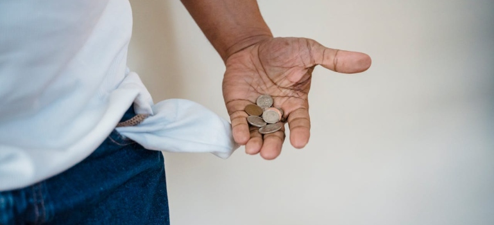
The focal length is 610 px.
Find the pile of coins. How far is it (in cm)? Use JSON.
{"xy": [264, 115], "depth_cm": 70.2}
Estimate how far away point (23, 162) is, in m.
0.502
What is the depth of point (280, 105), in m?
0.732
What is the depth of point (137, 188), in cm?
60.0
